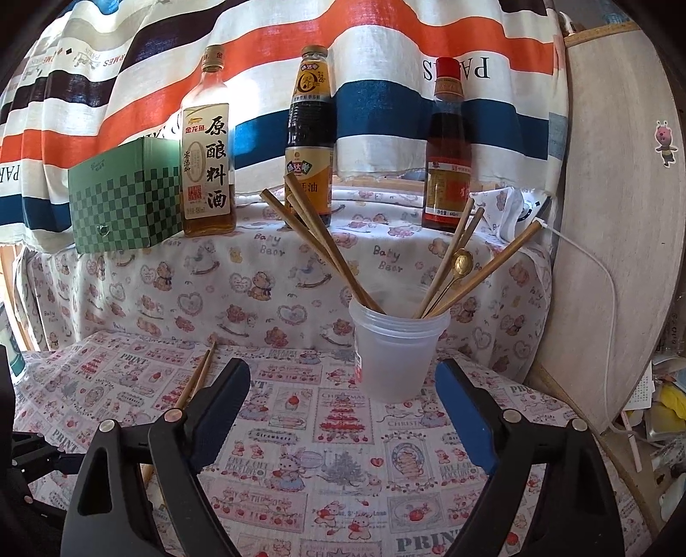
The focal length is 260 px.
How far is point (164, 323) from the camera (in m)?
0.30
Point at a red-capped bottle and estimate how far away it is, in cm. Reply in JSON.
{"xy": [449, 149], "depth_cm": 27.8}
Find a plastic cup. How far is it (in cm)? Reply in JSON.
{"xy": [394, 348], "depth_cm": 21.3}
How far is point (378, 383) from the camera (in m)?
0.24
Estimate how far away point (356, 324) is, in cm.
22.7
